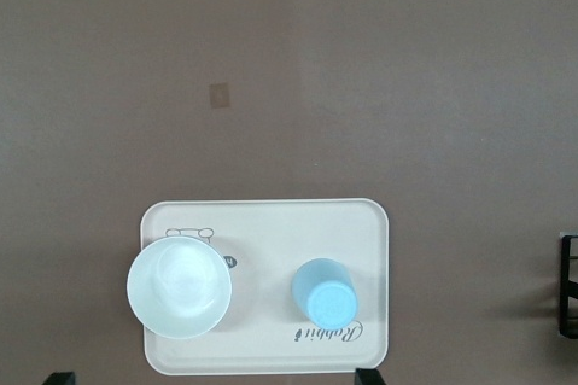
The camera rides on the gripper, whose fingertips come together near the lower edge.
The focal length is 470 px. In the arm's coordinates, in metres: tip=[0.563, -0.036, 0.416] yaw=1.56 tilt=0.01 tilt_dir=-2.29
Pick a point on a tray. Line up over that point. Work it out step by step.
Tray: at (263, 238)
Spot straight below the gripper: (243, 225)
Offset right in the picture ≈ 0.024 m
Offset up in the picture ≈ -0.017 m
Picture right, in the arm's axes = (cos(yaw), sin(yaw)) = (cos(1.56), sin(1.56)) = (0.011, 1.000)
Picture up, in the arm's axes = (-sin(yaw), cos(yaw)) = (-1.000, 0.011)
Move = offset right * picture right + offset up * picture up = 0.024 * (0.011, 1.000) + (-0.017) * (-1.000, 0.011) = (0.017, 0.024) m
New position = tip + move = (0.563, -0.036) + (0.017, 0.024) = (0.580, -0.012) m
Distance to move = sqrt(0.017^2 + 0.024^2) = 0.029 m
Lined up before the move (within 0.02 m)? 0.029 >= 0.02, so no
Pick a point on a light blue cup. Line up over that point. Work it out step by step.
Light blue cup: at (322, 287)
Spot straight below the gripper: (243, 225)
Offset right in the picture ≈ 0.086 m
Offset up in the picture ≈ -0.059 m
Picture right, in the arm's axes = (cos(yaw), sin(yaw)) = (cos(1.56), sin(1.56)) = (0.011, 1.000)
Picture up, in the arm's axes = (-sin(yaw), cos(yaw)) = (-1.000, 0.011)
Move = offset right * picture right + offset up * picture up = 0.086 * (0.011, 1.000) + (-0.059) * (-1.000, 0.011) = (0.060, 0.085) m
New position = tip + move = (0.563, -0.036) + (0.060, 0.085) = (0.623, 0.049) m
Distance to move = sqrt(0.060^2 + 0.085^2) = 0.104 m
Lined up before the move (within 0.02 m)? 0.104 >= 0.02, so no
